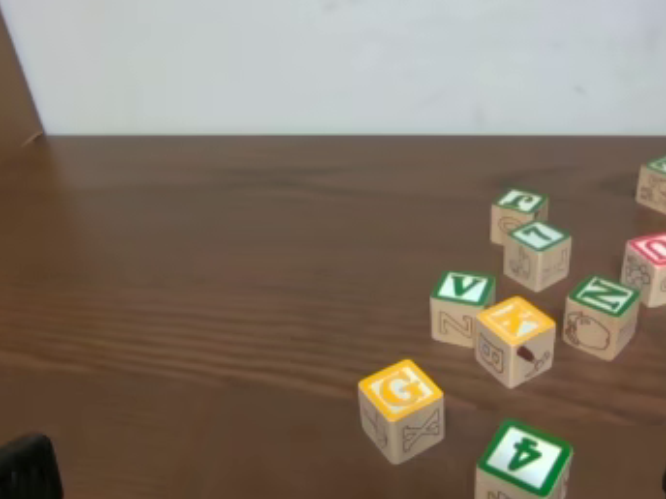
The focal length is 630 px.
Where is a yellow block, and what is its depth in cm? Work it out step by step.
Pixel: (399, 407)
Edges: (381, 369), (423, 452)
Size in the image = sqrt((423 - 381)^2 + (452 - 369)^2) = 93 px
Real size: about 4.3 cm
Depth = focal length * real size / size in the image = 630 * 4.3 / 93 = 29.1 cm
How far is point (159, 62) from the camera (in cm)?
65.3
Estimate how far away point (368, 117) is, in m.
0.632
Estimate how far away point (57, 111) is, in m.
0.716
